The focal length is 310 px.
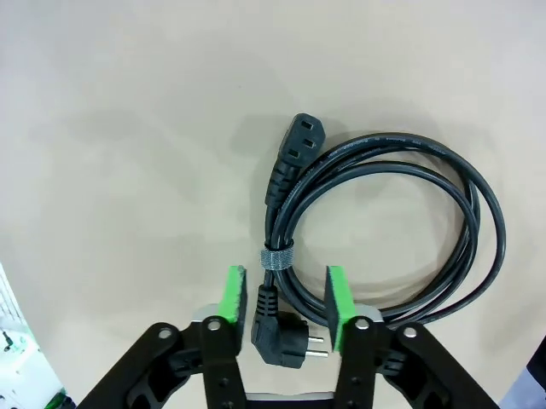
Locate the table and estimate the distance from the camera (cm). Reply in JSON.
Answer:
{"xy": [128, 127], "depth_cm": 17.1}

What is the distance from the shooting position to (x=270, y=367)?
0.783ft

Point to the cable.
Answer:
(283, 213)

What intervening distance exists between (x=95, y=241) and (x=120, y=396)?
16.5 centimetres

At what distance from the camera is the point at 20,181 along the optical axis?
18.8cm

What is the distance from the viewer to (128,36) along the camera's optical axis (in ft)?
0.493

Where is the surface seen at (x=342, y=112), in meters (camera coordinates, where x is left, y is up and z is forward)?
(-0.038, 0.054, 0.164)

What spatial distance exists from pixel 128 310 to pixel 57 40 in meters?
0.214

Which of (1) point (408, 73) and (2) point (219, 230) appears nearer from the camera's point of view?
(1) point (408, 73)

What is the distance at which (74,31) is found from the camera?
0.484ft

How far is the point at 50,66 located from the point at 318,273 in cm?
23.7

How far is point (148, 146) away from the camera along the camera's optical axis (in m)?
0.175

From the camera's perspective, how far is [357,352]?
88 millimetres

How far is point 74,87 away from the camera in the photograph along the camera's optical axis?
0.530ft

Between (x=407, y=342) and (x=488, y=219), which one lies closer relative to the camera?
(x=407, y=342)

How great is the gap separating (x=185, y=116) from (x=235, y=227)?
74mm

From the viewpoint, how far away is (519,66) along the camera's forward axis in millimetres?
141

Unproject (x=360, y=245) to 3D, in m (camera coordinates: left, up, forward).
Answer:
(-0.055, -0.023, 0.193)

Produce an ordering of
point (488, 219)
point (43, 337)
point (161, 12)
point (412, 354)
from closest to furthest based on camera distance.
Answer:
point (412, 354) → point (161, 12) → point (488, 219) → point (43, 337)
